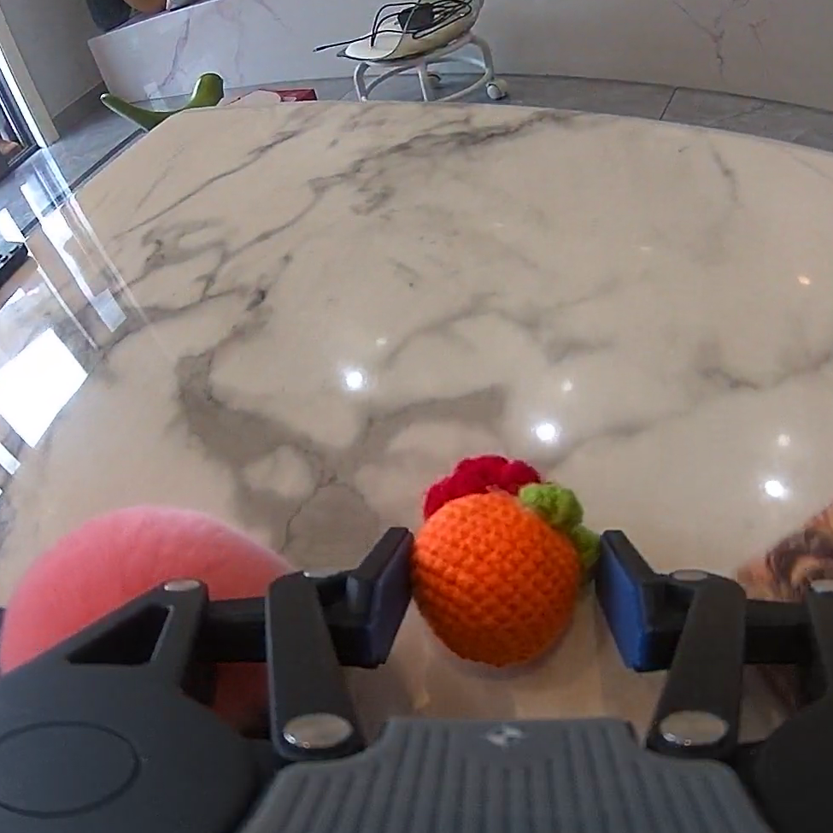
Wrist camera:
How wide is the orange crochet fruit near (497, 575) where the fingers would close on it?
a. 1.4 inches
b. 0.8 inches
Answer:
a
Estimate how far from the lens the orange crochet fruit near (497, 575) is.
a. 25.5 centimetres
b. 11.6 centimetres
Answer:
b
